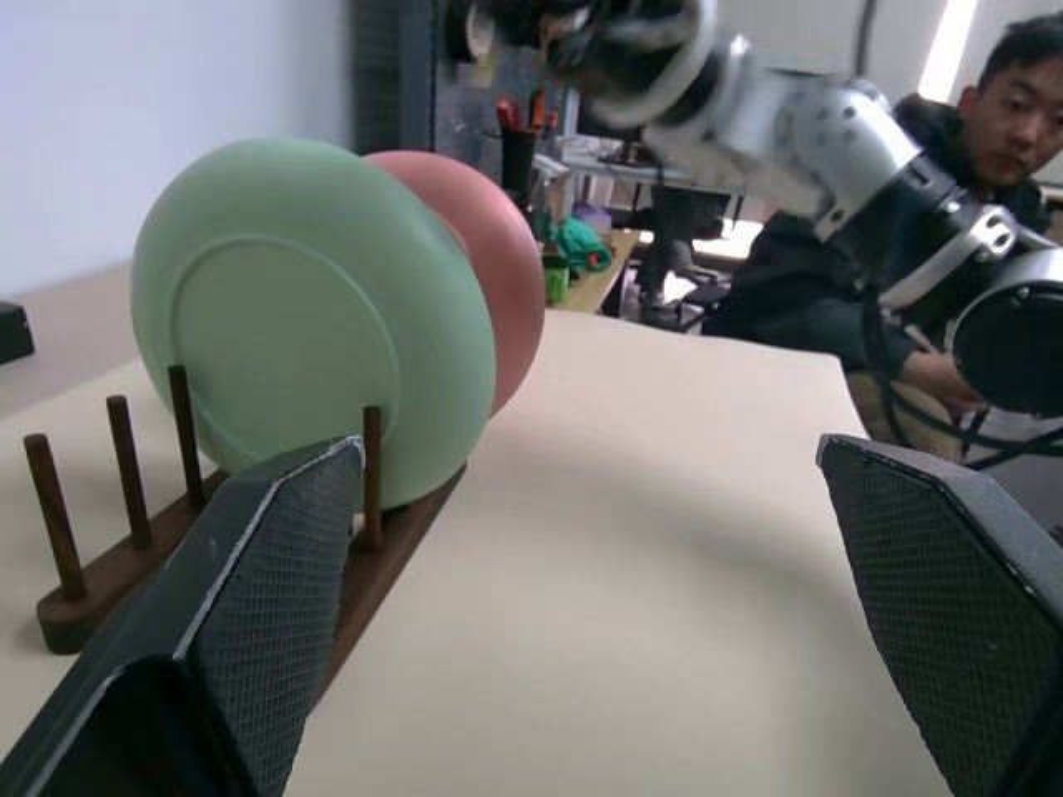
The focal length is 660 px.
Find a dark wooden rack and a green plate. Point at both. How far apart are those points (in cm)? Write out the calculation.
Dark wooden rack: pixel (72, 613), depth ≈ 25.3 cm
Green plate: pixel (311, 294), depth ≈ 25.2 cm
Offset across the image ≈ 15.5 cm
Depth offset = 25.3 − 25.2 = 0.1 cm
Straight-line distance = √(offset across the image² + depth offset²) = √(15.5² + 0.1²) = 15.5 cm
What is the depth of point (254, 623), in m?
0.07
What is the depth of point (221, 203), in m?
0.24
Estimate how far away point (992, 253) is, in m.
0.29
